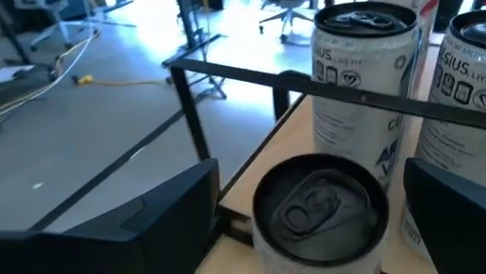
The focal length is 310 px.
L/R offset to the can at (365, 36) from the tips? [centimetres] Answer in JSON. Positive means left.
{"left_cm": -3.0}
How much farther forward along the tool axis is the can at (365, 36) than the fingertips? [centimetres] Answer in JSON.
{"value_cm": 4.9}
